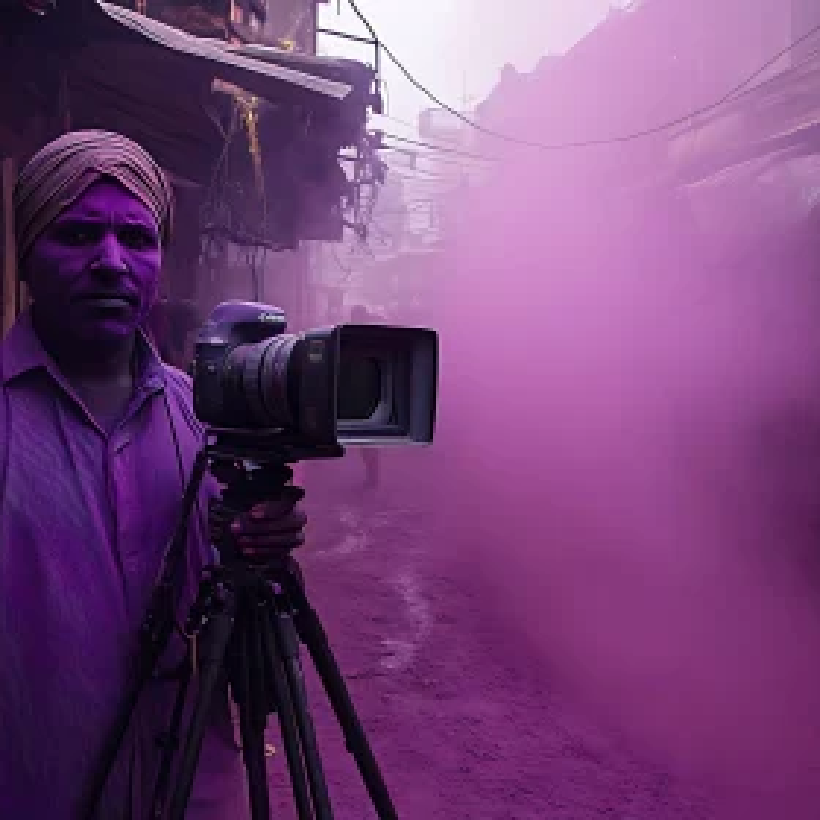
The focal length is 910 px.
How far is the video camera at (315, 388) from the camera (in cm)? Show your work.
Edge pixels: (192, 371), (437, 397)
Physical span ≈ 39.4 cm
Span in the image = sqrt((437 - 192)^2 + (397 - 371)^2) = 246 px
Depth = focal length * physical span / span in the image = 910 * 39.4 / 246 = 145.7 cm
